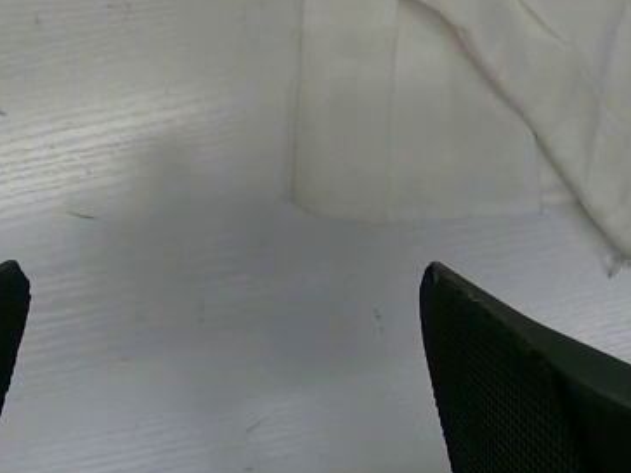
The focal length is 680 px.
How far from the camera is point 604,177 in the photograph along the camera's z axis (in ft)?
1.146

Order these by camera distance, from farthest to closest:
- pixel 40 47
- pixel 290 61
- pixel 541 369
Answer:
pixel 290 61 → pixel 40 47 → pixel 541 369

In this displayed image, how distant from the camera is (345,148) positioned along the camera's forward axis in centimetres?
32.0

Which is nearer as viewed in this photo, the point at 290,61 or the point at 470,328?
the point at 470,328

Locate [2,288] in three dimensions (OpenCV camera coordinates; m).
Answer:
(-0.061, 0.010, 0.128)

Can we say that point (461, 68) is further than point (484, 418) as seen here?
Yes

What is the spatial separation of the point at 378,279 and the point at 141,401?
12.5cm

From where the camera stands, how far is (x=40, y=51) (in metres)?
0.283

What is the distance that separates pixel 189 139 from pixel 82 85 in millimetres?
53

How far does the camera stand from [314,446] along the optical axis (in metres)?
0.333

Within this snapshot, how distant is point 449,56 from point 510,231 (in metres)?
0.090

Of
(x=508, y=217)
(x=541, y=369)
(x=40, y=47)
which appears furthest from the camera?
(x=508, y=217)

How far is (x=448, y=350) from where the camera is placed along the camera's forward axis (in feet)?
0.421

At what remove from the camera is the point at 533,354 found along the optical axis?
0.318ft

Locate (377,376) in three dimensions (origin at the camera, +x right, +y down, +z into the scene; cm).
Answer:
(2.9, 6.7, 33.7)

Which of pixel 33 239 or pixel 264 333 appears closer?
pixel 33 239

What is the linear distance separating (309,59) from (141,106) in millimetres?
80

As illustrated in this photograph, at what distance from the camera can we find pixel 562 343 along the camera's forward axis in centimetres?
10.4

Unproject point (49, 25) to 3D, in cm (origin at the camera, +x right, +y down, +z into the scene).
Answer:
(-11.6, -9.3, 28.3)

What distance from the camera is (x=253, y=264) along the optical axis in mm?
316

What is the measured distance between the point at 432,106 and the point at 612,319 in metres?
0.144

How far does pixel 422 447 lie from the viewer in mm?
346
